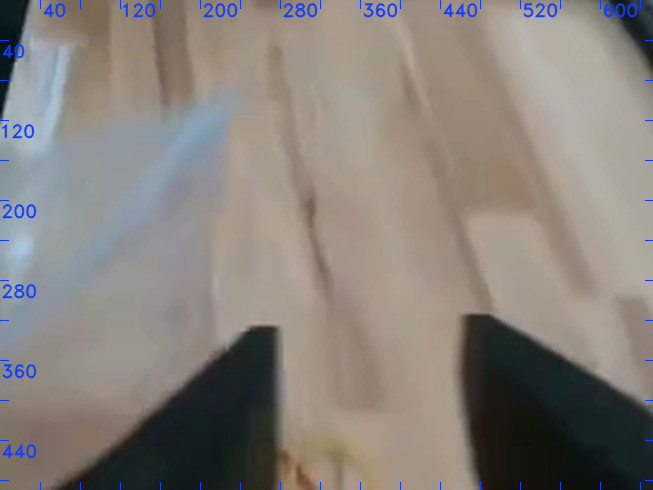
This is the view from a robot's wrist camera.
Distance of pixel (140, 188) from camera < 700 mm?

Yes

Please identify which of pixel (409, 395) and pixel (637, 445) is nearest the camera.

Pixel (637, 445)

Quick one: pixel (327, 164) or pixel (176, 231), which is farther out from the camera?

Pixel (327, 164)

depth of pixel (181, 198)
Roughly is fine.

Roughly 363 mm

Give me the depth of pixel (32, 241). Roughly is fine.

Roughly 328 mm

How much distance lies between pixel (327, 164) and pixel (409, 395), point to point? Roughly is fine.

Roughly 132 mm

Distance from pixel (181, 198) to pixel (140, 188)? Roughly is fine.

Roughly 19 mm

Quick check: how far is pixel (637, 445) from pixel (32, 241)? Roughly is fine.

Roughly 301 mm

